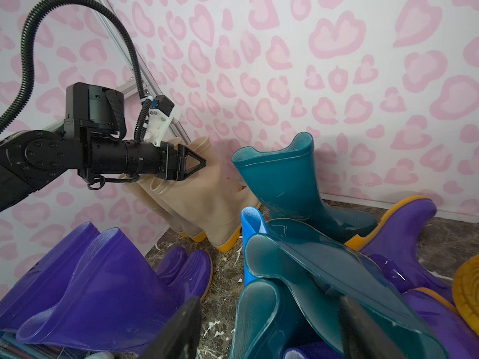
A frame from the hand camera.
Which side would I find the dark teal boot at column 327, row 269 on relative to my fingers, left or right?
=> right
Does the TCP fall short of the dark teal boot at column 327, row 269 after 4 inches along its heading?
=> no
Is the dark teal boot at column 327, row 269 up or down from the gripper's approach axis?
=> down
